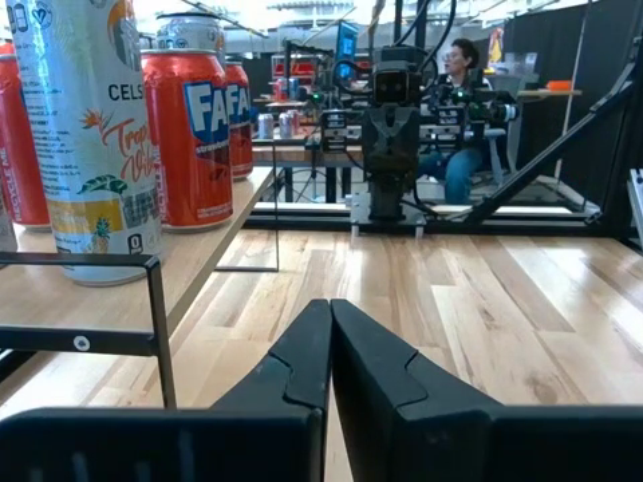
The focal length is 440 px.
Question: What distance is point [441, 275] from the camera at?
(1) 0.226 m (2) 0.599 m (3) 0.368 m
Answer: 2

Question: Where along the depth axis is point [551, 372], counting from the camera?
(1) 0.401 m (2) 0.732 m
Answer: 1

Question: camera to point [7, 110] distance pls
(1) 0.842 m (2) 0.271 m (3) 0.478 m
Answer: 2

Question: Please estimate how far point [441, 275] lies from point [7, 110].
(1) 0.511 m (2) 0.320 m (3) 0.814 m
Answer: 1

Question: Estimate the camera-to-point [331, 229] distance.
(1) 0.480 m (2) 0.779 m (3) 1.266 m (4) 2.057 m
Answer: 2

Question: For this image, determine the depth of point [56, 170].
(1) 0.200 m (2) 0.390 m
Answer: 1

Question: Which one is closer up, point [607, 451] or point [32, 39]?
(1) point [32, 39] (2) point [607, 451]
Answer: 2

